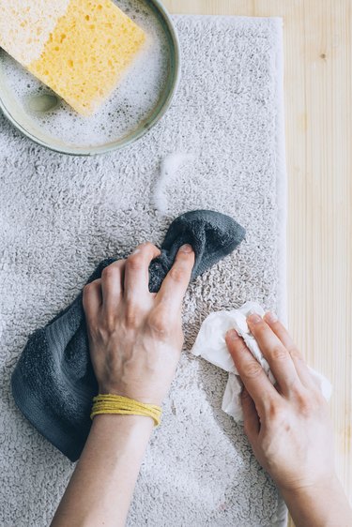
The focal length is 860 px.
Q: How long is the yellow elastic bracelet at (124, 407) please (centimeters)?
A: approximately 6.5 cm
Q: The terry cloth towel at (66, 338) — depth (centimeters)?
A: approximately 82.7 cm
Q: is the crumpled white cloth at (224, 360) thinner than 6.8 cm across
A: nope
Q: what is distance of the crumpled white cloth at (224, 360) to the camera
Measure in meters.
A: approximately 0.850 m
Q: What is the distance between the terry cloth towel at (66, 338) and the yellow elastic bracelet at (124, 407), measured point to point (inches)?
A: approximately 3.4 in
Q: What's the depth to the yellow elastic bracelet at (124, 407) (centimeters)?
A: approximately 81.4 cm
